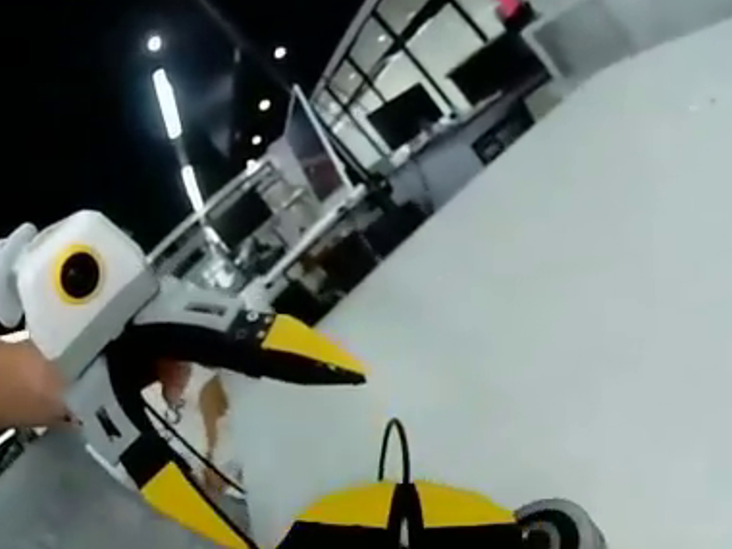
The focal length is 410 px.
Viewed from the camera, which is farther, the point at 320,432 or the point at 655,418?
the point at 320,432

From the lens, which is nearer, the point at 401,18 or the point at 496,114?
the point at 496,114

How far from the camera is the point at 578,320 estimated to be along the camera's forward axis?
222 millimetres

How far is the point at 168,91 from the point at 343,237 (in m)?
1.77

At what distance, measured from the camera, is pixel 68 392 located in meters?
0.16

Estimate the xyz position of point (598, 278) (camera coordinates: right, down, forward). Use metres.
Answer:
(0.154, 0.002, 0.240)

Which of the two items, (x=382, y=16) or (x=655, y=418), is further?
(x=382, y=16)

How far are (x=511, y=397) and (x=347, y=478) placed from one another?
0.12 meters

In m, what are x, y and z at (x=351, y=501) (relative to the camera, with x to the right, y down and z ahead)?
(-0.004, 0.053, 0.086)

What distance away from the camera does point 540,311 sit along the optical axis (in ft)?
0.85

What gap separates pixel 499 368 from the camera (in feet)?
0.79

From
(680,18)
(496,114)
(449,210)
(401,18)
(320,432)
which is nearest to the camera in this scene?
(320,432)

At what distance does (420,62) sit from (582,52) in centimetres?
223.1

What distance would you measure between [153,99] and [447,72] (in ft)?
7.95

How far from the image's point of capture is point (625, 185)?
1.026 ft

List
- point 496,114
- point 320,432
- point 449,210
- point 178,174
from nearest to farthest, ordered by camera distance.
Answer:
point 320,432
point 449,210
point 496,114
point 178,174

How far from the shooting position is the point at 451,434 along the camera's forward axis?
0.720ft

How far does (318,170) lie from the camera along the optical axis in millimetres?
844

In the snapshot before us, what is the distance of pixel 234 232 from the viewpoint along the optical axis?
3310 mm

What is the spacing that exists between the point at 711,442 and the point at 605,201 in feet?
0.87

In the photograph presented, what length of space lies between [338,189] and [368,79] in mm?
3516

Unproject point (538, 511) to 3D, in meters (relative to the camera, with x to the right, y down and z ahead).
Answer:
(0.059, 0.084, 0.117)

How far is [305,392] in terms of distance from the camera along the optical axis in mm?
427
